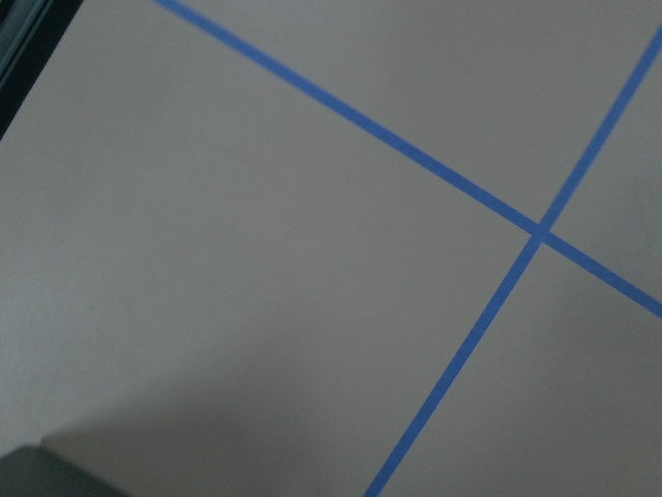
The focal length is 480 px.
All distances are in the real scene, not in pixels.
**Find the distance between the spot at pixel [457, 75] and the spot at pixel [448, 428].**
Approx. 27.9 centimeters

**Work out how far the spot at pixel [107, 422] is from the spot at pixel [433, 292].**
Approx. 28.3 centimeters

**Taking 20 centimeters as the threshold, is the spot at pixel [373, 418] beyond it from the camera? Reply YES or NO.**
YES

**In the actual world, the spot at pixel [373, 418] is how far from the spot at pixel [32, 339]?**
Approx. 28.2 centimeters

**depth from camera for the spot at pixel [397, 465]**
Approx. 38.3 centimeters

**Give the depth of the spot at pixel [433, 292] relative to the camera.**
Approx. 38.2 centimeters

